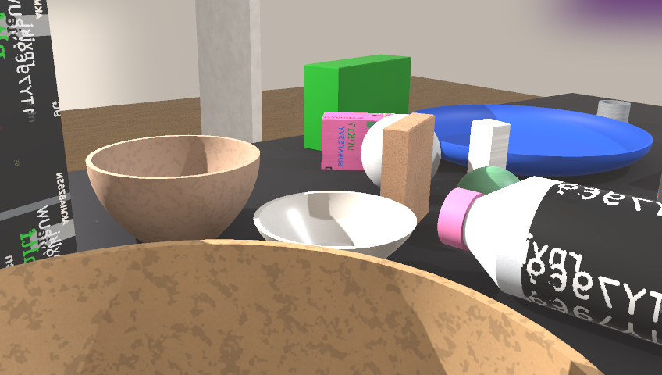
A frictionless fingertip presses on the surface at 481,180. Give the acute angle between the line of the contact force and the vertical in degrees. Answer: 39
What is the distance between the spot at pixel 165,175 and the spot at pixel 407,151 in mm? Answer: 159
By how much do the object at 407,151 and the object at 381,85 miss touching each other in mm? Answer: 147
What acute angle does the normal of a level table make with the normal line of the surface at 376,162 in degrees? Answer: 88
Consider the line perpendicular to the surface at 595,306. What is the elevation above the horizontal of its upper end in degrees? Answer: 23
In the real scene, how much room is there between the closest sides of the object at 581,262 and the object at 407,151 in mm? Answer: 38
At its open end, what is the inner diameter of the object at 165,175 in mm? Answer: 91
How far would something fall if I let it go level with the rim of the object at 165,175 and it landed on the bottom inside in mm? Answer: 41
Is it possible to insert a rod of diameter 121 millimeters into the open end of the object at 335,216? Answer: nope
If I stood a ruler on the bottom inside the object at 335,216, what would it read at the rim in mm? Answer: 23
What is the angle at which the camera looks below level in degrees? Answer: 18
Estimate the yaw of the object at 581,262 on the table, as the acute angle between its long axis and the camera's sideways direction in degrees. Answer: 40
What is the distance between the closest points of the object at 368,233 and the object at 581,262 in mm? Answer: 11
